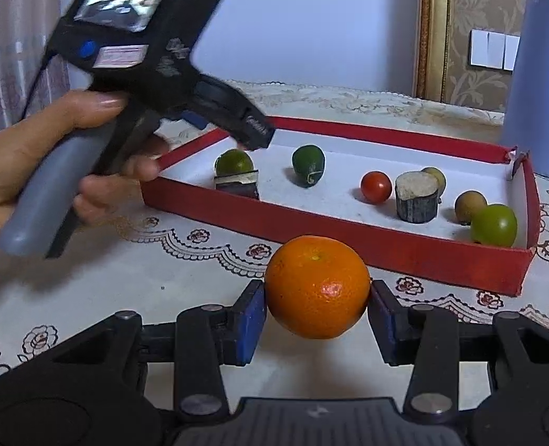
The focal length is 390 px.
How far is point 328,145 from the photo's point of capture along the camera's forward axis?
0.427 metres

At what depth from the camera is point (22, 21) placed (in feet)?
3.379

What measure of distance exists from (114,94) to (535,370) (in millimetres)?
208

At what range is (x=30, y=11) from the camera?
1053 mm

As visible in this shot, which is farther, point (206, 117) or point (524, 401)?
point (206, 117)

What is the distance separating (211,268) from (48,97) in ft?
4.533

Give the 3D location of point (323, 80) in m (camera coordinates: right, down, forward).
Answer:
(0.132, -0.395, 1.034)

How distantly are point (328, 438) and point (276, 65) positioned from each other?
1107mm

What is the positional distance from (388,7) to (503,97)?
1.256 ft

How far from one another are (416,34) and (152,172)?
0.838 meters

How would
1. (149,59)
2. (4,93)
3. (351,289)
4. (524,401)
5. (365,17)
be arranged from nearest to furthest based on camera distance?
(524,401)
(351,289)
(149,59)
(365,17)
(4,93)

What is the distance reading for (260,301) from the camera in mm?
128

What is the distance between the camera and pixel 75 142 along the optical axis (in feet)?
0.612

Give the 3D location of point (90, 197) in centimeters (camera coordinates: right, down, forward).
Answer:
(-10.0, -1.3, 19.6)

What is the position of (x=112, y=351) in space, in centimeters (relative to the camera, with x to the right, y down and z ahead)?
(-3.5, 2.7, 7.5)

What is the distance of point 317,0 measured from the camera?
93.2 centimetres

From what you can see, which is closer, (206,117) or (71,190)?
(71,190)

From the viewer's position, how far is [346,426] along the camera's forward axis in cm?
5.4

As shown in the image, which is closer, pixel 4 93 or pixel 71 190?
pixel 71 190

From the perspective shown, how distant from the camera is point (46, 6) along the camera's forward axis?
109.6cm

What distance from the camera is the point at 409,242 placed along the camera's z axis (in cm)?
22.8

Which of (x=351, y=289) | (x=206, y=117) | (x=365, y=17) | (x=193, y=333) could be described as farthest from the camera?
(x=365, y=17)

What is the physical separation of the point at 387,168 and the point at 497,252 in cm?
19.5
